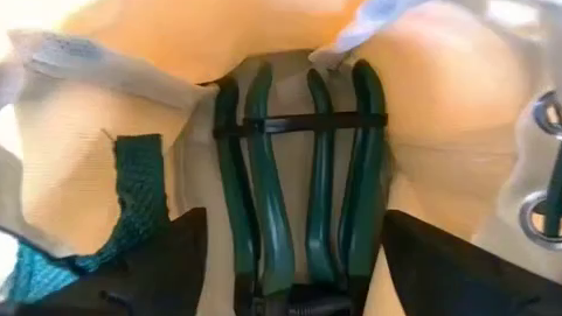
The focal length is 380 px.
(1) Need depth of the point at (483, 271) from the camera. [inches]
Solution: 2.8 inches
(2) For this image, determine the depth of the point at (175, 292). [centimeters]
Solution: 7.6 centimeters
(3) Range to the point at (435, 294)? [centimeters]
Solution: 8.2 centimeters
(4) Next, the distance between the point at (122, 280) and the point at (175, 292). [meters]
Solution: 0.015 meters
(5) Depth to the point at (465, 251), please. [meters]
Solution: 0.079 meters
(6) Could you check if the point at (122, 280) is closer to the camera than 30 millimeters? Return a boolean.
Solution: False
